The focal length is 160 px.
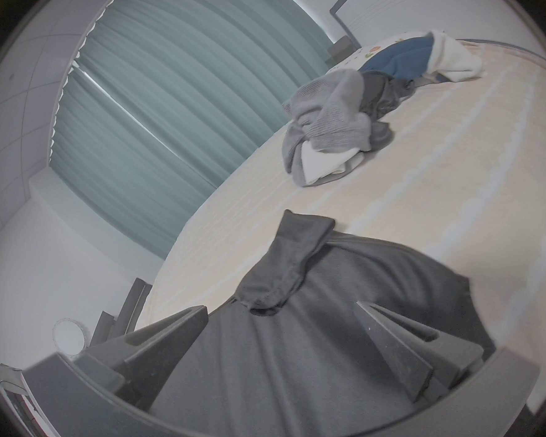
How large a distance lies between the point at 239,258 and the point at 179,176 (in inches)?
62.66

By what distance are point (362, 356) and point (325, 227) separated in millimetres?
114

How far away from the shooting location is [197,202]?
1.678 metres

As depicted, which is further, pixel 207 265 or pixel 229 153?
pixel 229 153

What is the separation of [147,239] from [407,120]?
8.763 ft

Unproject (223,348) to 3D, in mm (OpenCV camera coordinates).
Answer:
(-66, 170, 168)

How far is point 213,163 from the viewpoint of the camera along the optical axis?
4.797 ft

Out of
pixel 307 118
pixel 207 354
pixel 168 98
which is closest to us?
pixel 207 354

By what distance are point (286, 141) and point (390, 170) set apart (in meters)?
0.231

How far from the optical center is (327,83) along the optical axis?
9.26 inches

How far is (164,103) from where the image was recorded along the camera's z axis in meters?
1.092

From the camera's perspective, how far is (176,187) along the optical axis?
1.563m

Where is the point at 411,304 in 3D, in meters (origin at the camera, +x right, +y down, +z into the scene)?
(0.098, 0.060, 0.081)

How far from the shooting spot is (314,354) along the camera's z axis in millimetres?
104

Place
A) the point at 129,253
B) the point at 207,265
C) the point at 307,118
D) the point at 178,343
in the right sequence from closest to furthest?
the point at 178,343, the point at 307,118, the point at 207,265, the point at 129,253

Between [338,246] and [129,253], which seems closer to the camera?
[338,246]

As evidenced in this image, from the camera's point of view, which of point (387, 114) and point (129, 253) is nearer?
point (387, 114)

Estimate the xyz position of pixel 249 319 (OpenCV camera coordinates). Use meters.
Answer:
(-0.030, 0.124, 0.176)

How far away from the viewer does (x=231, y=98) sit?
3.808ft

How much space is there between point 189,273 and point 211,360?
1.119 ft

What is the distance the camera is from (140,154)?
1.305 meters

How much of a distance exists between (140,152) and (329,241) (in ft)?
6.356

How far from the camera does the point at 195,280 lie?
38.8cm
